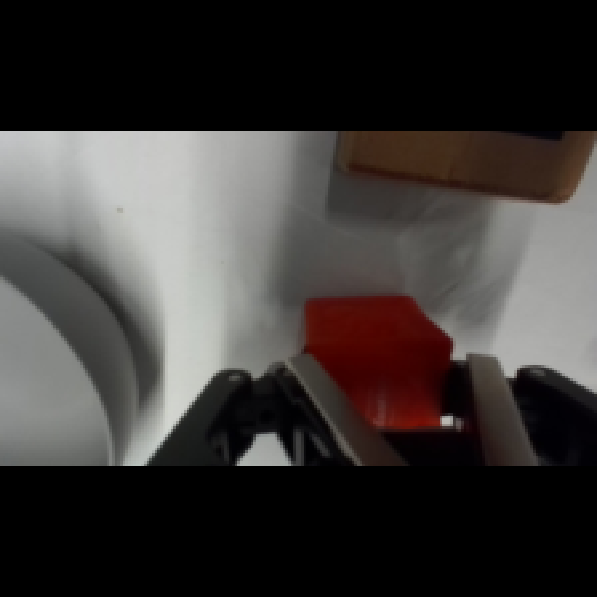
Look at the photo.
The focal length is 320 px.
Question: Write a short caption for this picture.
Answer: Robot gripper at a red block

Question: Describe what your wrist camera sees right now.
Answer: My gripper's two fingers are around a red block above a white surface. A round white dish is partly in view on the left, and part of a brown box-like object shows at the top right.

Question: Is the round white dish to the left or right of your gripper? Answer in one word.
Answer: Left

Question: how far the red cube at <374, 350> from the point at <30, 222>
Answer: Approx. 18.4 cm

